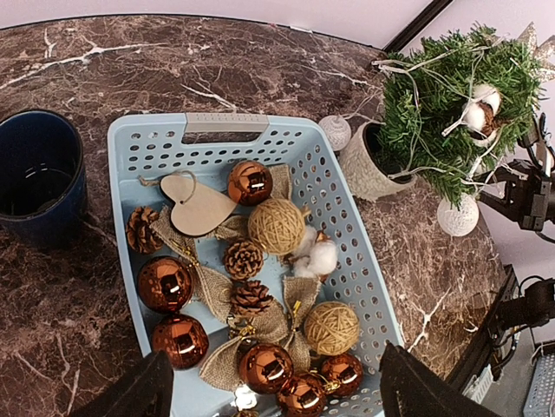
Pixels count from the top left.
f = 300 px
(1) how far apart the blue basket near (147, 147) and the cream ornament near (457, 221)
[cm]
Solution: 31.5 cm.
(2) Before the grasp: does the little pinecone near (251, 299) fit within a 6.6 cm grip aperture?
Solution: Yes.
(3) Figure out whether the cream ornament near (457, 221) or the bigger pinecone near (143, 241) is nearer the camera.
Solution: The bigger pinecone.
